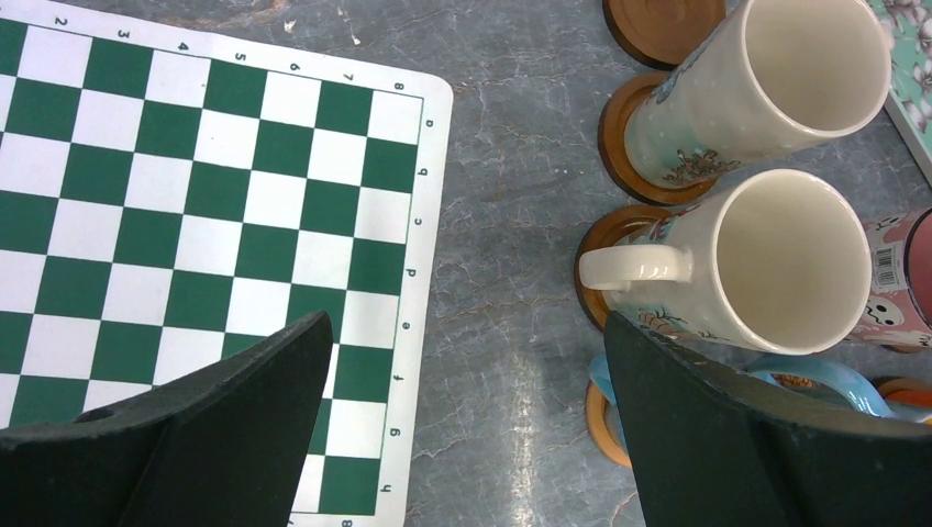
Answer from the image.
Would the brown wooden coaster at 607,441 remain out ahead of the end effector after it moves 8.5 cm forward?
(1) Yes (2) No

(2) No

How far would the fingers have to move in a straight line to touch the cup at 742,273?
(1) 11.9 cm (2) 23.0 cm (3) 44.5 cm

(2) 23.0 cm

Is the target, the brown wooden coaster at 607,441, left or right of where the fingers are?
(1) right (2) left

(1) right

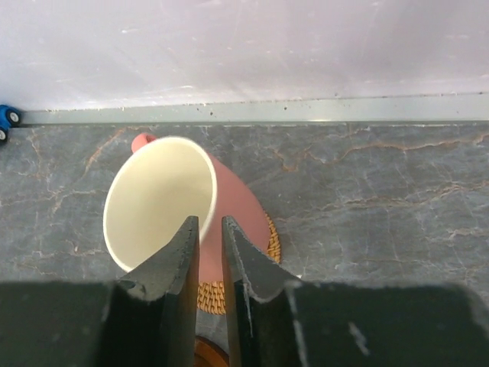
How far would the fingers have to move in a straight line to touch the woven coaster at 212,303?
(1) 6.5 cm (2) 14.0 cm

(2) 14.0 cm

